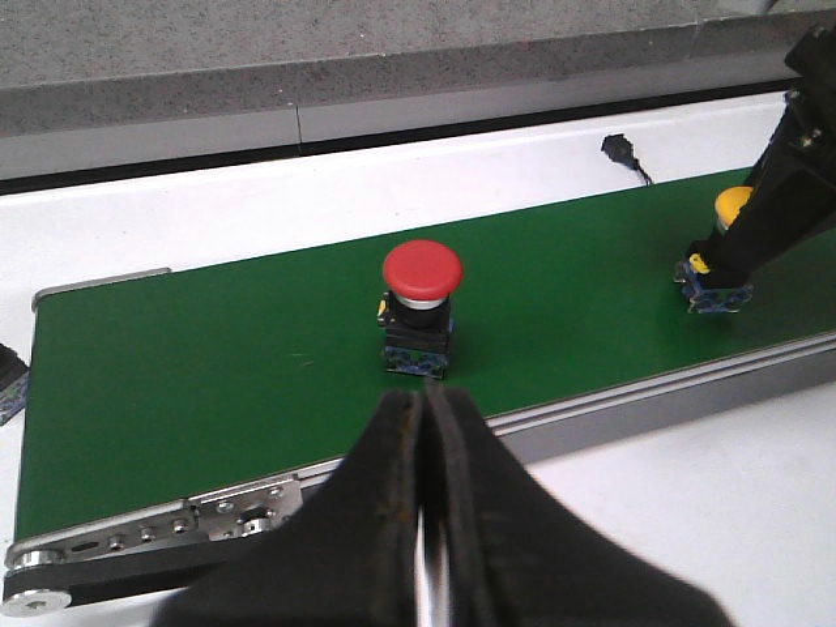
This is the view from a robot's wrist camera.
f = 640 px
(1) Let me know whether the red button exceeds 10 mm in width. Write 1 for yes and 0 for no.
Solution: 1
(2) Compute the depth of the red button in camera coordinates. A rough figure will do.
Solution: 304 mm
